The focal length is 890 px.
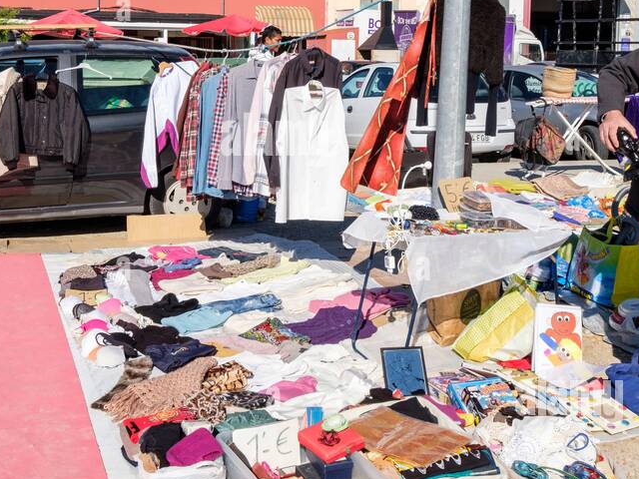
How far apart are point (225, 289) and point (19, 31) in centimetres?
1884

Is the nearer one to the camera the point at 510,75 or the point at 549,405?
the point at 549,405

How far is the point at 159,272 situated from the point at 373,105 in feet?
23.1

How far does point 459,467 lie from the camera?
13.8 ft

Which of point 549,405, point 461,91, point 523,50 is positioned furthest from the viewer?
point 523,50

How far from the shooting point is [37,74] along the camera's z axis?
27.8 feet

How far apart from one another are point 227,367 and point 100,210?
3971 mm

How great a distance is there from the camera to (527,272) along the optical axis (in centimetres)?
745

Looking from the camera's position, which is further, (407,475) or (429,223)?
(429,223)

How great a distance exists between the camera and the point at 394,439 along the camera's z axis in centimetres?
439

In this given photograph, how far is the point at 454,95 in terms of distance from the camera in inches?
256

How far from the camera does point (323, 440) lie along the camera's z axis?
4361 mm

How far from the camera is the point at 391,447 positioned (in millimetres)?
4323

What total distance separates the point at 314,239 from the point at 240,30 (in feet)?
47.4

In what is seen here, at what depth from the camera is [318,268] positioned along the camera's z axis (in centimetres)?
771

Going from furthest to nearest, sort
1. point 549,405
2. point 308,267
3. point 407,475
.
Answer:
point 308,267
point 549,405
point 407,475

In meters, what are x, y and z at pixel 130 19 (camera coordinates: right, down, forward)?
(-5.93, -6.89, 27.36)

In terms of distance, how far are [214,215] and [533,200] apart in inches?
140

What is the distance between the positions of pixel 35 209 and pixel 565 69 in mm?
9013

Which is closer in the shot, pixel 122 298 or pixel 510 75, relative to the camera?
pixel 122 298

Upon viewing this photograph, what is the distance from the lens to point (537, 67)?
16.3 metres

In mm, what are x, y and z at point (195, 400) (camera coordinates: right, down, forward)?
(-701, 903, 5049)

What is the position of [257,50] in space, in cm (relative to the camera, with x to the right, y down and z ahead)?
(-53, -161, 751)
